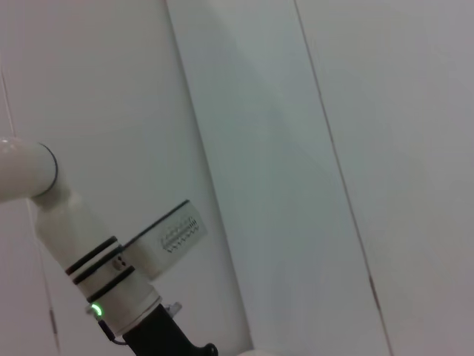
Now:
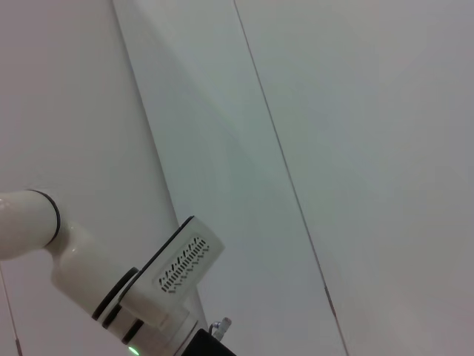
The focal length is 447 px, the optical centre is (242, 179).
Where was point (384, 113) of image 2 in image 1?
[453, 82]
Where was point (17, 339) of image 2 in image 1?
[51, 308]
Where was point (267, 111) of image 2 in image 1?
[315, 80]
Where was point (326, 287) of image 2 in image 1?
[373, 278]
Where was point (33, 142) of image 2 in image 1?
[72, 110]
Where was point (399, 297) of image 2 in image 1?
[459, 296]
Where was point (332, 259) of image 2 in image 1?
[382, 247]
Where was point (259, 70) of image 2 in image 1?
[307, 32]
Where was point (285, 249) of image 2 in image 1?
[329, 233]
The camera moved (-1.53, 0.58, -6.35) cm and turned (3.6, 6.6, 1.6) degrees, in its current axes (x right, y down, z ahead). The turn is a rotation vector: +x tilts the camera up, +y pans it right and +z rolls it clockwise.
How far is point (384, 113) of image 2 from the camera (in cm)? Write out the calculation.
In image 1: (453, 82)
Lens distortion: small
With the camera's turn undone = (453, 82) rotated by (-3.6, -6.6, -1.6) degrees = (389, 110)
Parallax in x = 389 - 384 = 5 px, too small to triangulate
Depth by eye ≈ 60.6 cm
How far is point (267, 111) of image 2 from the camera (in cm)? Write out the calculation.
In image 1: (315, 80)
Lens distortion: small
With the camera's turn undone = (315, 80) rotated by (-3.6, -6.6, -1.6) degrees = (260, 109)
Parallax in x = 260 - 267 = -7 px, too small to triangulate
Depth by eye ≈ 76.9 cm
